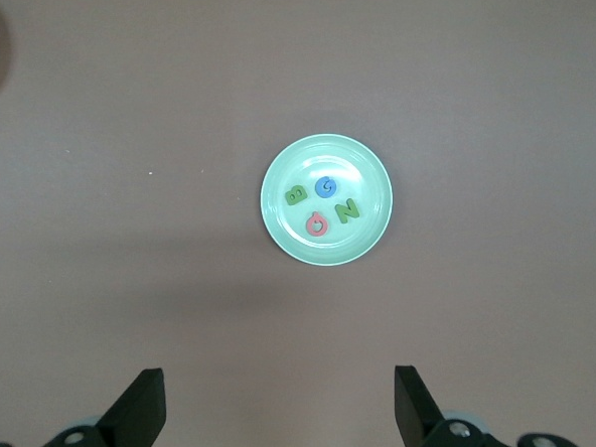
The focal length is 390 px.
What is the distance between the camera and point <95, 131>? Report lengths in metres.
0.610
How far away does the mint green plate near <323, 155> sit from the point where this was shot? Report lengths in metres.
0.598
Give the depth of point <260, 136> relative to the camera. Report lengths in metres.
0.603
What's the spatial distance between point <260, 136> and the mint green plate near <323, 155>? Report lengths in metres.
0.102
